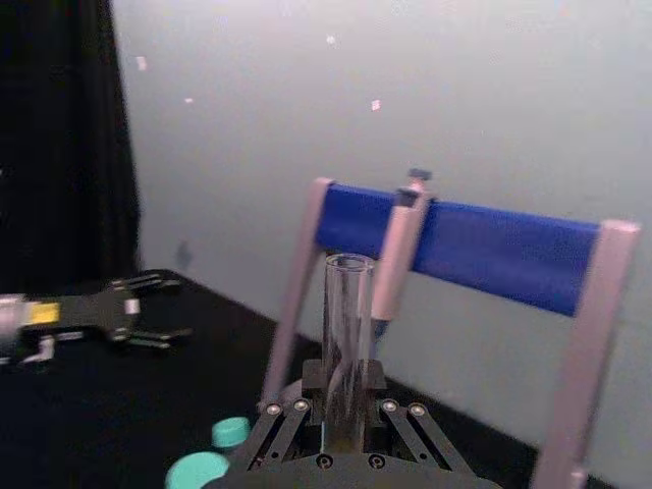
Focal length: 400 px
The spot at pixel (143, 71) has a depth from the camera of 85.9 cm.
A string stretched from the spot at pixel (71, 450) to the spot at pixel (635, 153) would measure 59.3 cm.
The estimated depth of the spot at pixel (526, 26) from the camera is 38.0 cm.
